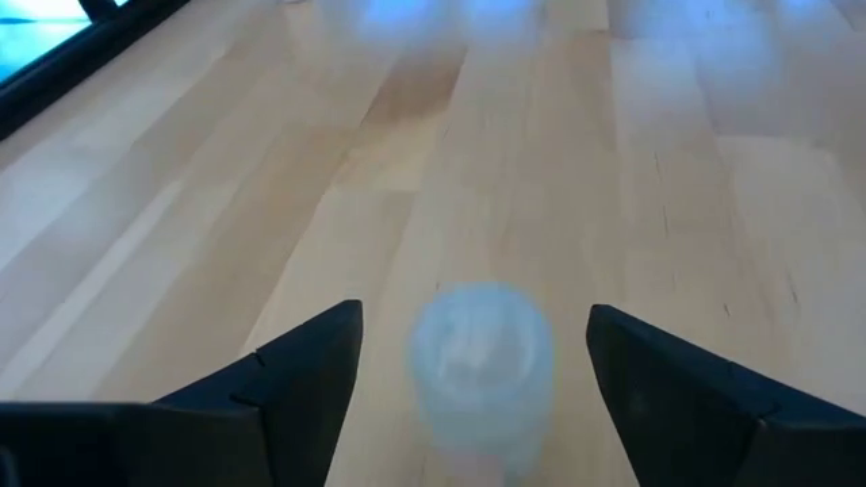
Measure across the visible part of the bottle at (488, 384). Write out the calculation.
Physical size: about 4.6 cm
Opposite edges: (416, 384), (551, 384)
Size in pixels = 551 - 416 = 135 px
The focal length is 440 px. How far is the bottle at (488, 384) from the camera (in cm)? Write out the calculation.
Distance = focal length * physical size / size in pixels = 440 * 4.6 / 135 = 15.0 cm
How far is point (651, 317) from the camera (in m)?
0.16
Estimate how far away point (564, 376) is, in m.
0.15
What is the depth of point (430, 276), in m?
0.18
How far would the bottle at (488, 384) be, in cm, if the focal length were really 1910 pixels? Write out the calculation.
Distance = focal length * physical size / size in pixels = 1910 * 4.6 / 135 = 65.1 cm
